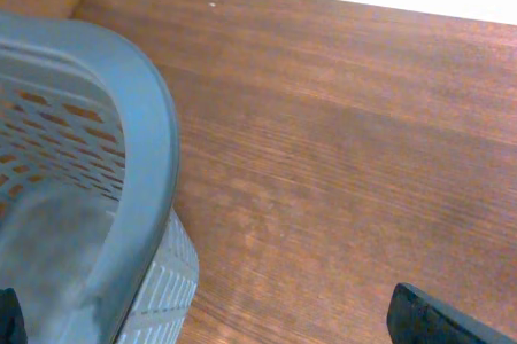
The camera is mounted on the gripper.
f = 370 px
- tool-frame planar fingertip move to the grey perforated plastic basket at pixel (6, 109) (millimetres; use signs: + is right and down): (-136, -2)
- the grey perforated plastic basket at pixel (6, 109) along-axis offset from the gripper tips (millimetres): 173
